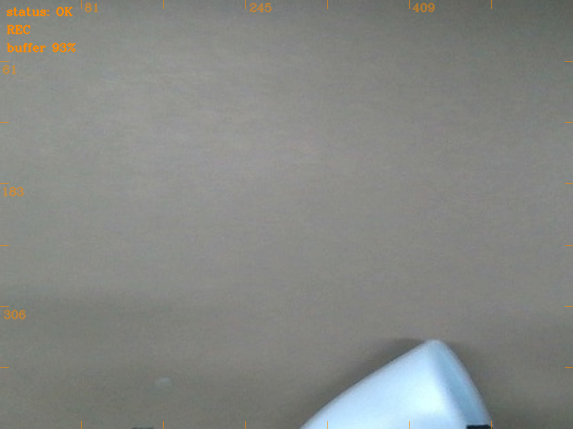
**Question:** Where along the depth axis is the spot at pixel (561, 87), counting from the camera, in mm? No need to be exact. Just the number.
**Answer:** 325

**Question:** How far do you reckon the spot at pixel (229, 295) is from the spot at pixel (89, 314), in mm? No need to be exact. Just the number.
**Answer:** 112

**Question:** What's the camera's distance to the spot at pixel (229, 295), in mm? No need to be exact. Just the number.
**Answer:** 381

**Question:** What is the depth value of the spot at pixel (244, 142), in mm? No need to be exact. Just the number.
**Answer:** 378

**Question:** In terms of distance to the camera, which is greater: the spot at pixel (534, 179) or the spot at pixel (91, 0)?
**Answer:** spot at pixel (91, 0)

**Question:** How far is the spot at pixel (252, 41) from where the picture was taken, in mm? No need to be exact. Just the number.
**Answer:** 377

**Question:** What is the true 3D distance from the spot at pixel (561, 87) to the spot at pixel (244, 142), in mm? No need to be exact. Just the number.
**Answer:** 213

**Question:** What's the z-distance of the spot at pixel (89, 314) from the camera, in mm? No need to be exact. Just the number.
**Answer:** 408

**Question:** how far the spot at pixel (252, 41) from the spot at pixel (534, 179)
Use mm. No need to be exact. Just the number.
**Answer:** 212

